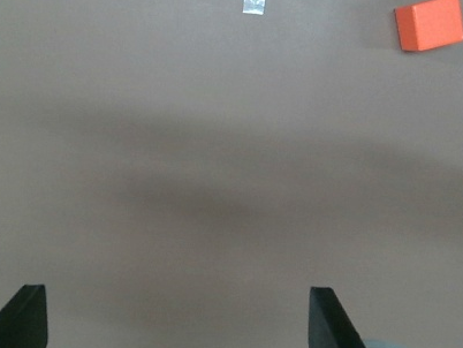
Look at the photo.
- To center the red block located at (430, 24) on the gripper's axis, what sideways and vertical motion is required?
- right by 24.5 cm, then up by 14.4 cm
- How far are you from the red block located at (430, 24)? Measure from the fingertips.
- ~42.6 cm
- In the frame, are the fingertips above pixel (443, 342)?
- yes
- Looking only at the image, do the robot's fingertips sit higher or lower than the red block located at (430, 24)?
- lower
